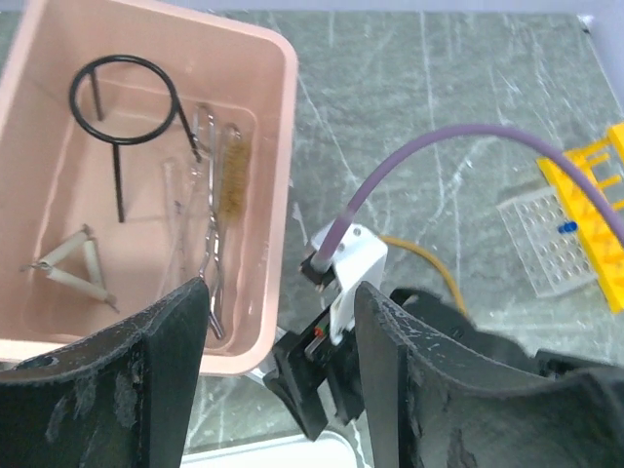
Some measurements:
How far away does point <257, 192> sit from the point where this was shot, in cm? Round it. ~42cm
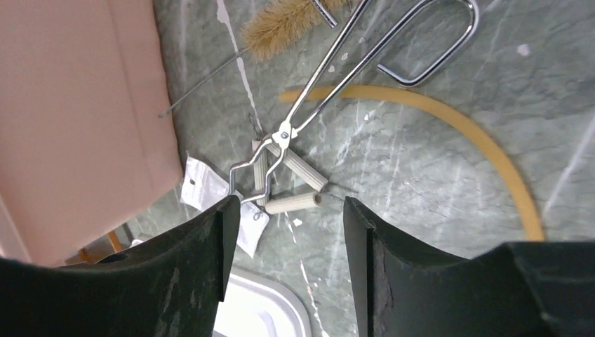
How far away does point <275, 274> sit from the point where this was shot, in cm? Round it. ~28cm
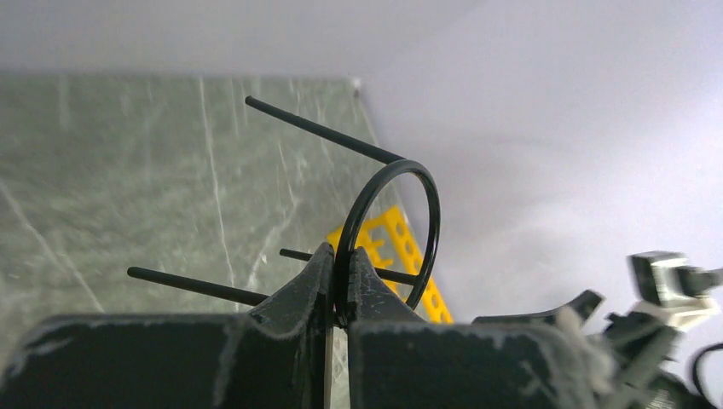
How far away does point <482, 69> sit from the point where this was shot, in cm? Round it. ~64cm
